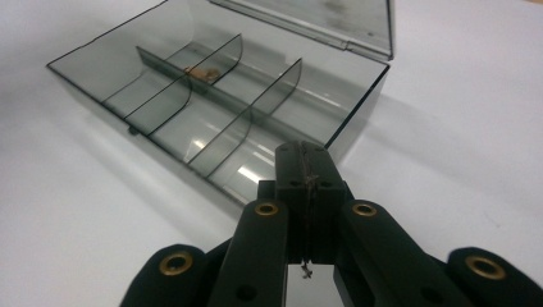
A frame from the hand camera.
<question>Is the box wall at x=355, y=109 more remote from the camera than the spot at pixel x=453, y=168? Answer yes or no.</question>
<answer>no</answer>
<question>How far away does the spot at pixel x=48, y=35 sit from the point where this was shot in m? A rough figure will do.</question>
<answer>0.29 m</answer>
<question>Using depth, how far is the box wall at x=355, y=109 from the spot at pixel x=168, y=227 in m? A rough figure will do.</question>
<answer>0.12 m</answer>
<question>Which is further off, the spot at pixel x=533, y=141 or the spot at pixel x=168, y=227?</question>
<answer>the spot at pixel x=533, y=141</answer>
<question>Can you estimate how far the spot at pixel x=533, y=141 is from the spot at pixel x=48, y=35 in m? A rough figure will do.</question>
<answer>0.44 m</answer>
